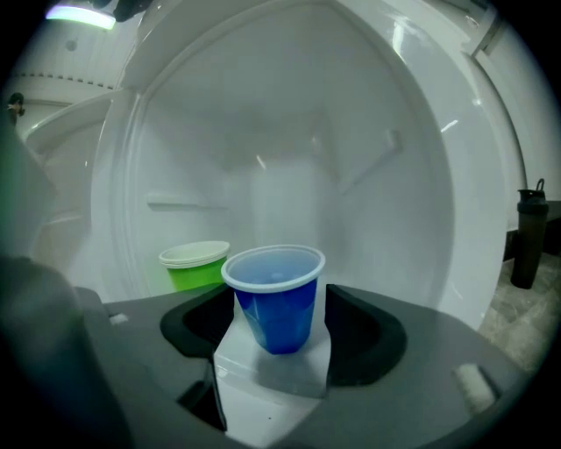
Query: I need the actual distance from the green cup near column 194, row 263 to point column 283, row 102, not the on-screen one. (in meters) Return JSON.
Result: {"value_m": 0.241}
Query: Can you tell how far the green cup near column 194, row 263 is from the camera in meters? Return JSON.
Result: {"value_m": 0.099}
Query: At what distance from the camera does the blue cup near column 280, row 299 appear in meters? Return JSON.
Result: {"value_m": 0.061}
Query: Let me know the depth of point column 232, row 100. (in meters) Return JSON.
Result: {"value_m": 0.153}
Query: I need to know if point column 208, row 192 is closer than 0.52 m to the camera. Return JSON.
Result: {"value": true}
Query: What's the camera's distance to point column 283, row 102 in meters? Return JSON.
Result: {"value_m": 0.163}
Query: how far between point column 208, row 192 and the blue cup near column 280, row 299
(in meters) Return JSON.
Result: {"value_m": 0.214}
